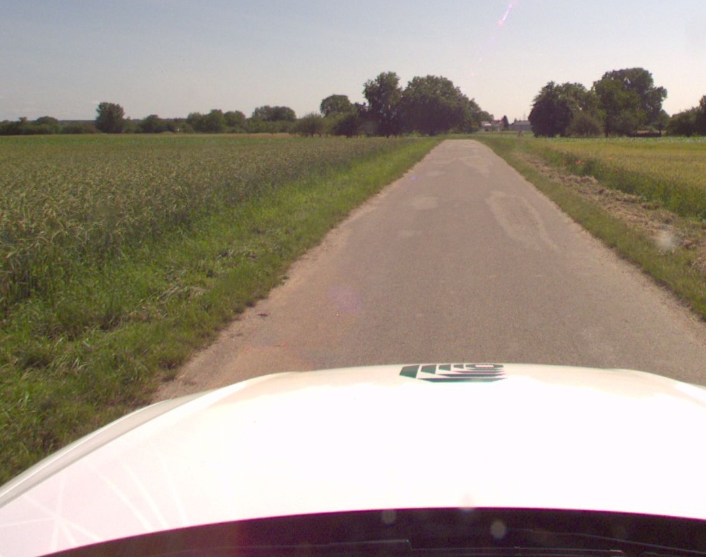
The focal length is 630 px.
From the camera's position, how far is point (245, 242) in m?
8.72

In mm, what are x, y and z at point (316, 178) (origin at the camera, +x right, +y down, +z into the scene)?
(-844, -2354, 15444)

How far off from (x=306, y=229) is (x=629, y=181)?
312 inches

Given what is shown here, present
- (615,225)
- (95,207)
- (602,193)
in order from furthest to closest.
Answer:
1. (602,193)
2. (615,225)
3. (95,207)

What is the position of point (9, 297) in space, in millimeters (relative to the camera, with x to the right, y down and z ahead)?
(-2695, 87, 5694)

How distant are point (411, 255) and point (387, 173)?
435 inches

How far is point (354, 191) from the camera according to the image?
13.6 m

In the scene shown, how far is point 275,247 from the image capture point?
26.4 ft

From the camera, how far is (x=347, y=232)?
9.68 metres

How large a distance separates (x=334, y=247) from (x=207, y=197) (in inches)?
92.3

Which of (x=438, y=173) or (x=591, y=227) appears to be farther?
(x=438, y=173)

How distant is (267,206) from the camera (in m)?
11.4

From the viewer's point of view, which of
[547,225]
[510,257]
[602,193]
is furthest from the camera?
[602,193]

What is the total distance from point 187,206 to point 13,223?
275 cm

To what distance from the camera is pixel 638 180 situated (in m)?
12.6

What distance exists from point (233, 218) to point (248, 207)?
0.59 meters

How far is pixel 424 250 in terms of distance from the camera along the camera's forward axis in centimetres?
804

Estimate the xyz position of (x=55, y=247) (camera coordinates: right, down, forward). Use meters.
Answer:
(-2.67, -0.33, 6.34)

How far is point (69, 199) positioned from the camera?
8.50 m

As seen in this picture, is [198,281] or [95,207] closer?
[198,281]

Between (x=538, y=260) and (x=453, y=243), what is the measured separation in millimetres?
1314

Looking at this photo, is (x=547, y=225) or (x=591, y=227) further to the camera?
(x=547, y=225)

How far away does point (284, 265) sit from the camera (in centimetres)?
732
